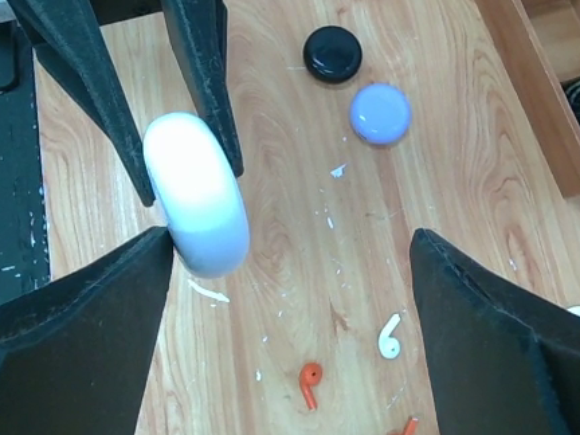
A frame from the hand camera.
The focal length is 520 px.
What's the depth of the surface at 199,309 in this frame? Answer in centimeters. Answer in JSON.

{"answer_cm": 39.7}

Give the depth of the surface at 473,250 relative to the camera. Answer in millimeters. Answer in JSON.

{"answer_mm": 418}

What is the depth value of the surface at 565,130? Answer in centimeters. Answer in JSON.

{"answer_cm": 39.6}

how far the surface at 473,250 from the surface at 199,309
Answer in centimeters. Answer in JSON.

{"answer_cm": 22.0}

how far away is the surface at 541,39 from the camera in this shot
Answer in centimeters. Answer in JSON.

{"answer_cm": 44.8}

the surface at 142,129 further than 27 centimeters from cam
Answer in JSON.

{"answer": true}

